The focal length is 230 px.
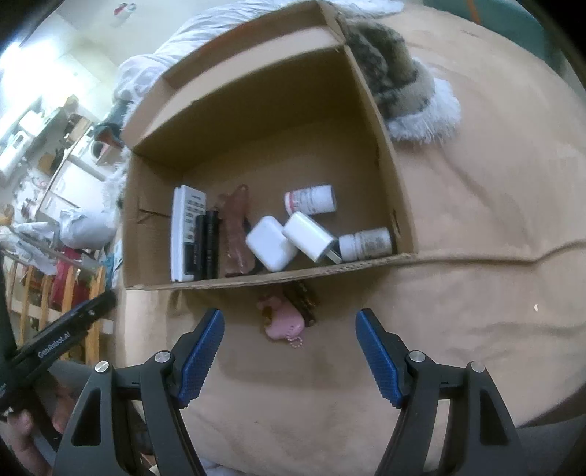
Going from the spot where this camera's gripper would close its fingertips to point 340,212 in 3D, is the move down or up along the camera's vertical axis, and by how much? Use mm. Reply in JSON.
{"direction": "up", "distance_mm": 77}

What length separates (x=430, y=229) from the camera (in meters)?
0.18

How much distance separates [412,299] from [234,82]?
251 mm

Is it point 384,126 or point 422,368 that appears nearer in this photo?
point 422,368

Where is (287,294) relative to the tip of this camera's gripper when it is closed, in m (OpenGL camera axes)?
(-0.005, -0.002, -0.084)

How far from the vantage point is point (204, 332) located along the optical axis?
87 millimetres

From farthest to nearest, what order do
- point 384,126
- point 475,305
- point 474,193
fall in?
point 474,193 > point 475,305 > point 384,126

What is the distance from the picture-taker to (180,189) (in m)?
0.25

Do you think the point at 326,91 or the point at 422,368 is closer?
the point at 422,368

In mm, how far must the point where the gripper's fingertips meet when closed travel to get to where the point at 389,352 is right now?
66

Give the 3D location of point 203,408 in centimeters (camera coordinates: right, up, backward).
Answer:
(-10.2, -18.0, -20.4)

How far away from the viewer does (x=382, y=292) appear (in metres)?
0.18

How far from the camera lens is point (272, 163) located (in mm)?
250

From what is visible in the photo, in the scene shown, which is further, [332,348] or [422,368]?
[332,348]

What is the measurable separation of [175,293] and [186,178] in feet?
0.56

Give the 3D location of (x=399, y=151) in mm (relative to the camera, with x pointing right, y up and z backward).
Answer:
(125, 119, -222)

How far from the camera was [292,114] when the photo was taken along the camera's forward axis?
219 millimetres

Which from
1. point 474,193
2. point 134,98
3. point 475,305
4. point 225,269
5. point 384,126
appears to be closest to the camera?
point 384,126

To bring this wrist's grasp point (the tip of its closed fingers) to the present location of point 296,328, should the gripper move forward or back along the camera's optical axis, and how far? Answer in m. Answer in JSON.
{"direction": "forward", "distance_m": 0.062}

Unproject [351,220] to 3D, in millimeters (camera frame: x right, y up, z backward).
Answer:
(57, 32, -210)

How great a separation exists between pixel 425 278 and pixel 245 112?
0.795 ft

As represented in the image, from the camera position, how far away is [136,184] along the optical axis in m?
0.22

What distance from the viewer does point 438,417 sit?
0.12m

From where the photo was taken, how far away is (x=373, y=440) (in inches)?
5.29

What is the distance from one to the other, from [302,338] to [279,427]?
9.5 centimetres

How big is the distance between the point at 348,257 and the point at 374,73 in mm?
247

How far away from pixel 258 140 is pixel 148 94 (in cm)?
21.1
